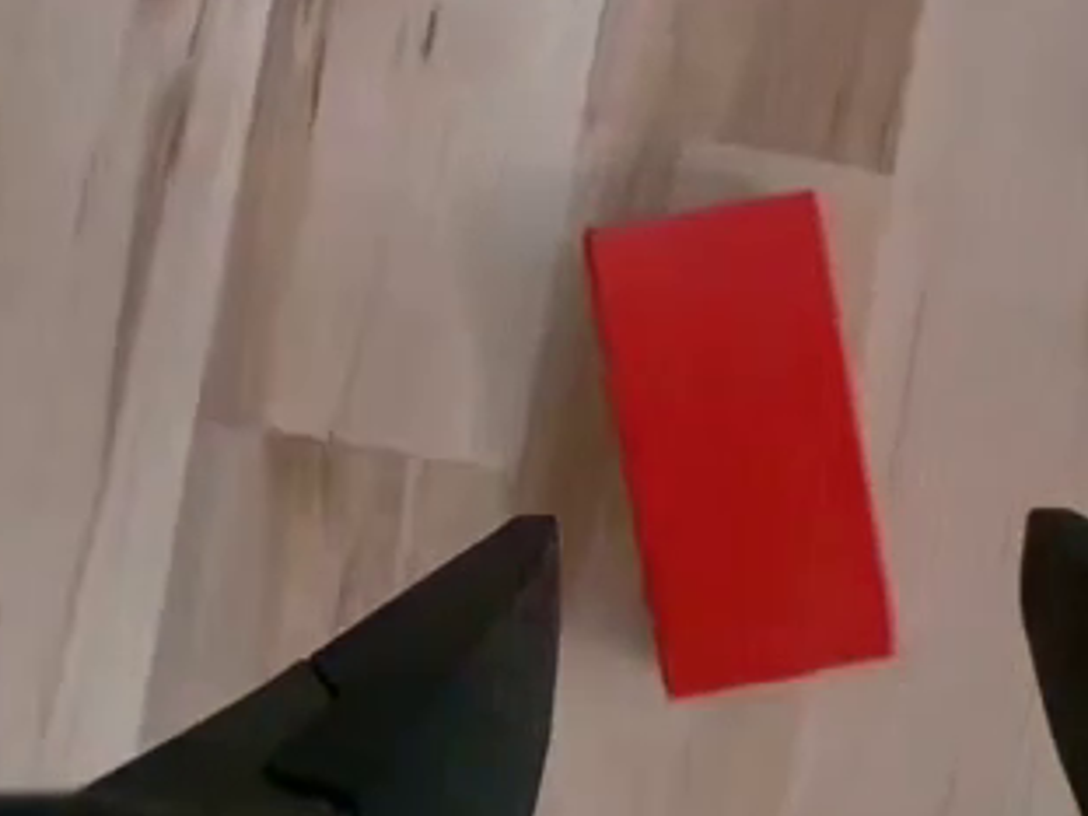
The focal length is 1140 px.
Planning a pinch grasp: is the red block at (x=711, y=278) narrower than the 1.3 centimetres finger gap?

no

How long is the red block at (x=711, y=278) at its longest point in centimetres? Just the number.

5.9

